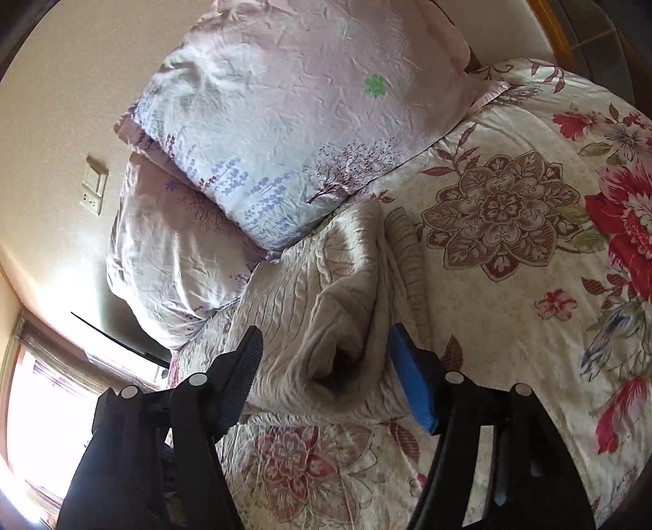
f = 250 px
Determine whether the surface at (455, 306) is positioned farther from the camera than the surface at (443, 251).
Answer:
Nope
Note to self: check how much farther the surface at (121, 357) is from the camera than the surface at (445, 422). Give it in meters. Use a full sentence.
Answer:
The extra depth of the surface at (121, 357) over the surface at (445, 422) is 1.760 m.
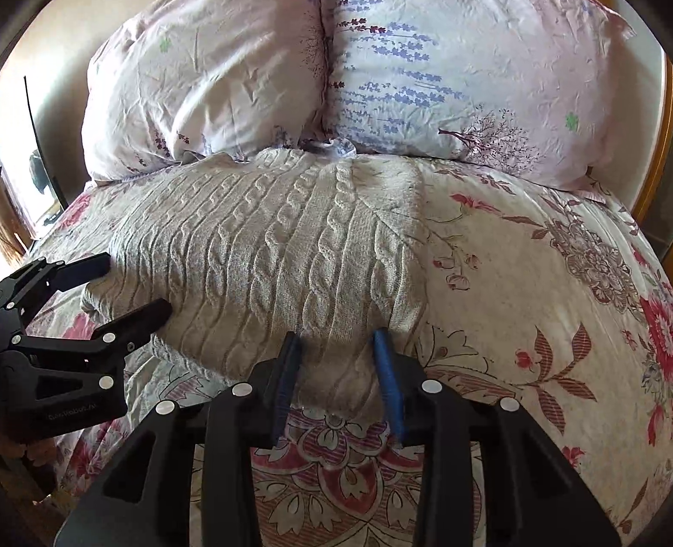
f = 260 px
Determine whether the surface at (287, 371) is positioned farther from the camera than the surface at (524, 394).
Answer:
Nope
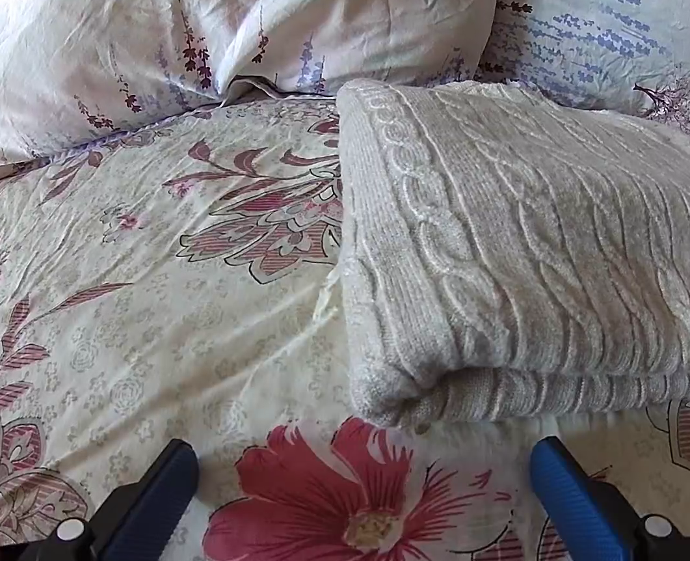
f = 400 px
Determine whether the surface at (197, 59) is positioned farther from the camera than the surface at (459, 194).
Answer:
Yep
